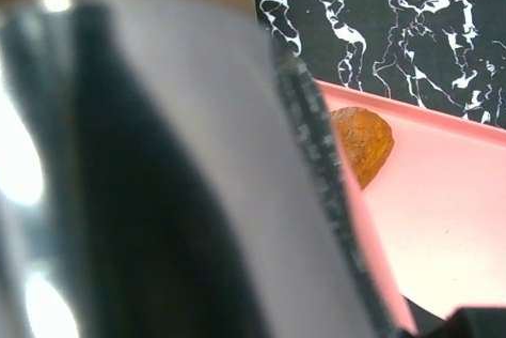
Query: Sorting detections by x descending, would the brown pastry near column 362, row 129 come before or after an object sitting exactly at the image centre?
Result: before
Query: If a pan meant to centre the brown pastry went the wrong way, which edge of the view would the brown pastry drift toward, left or right?
Result: right
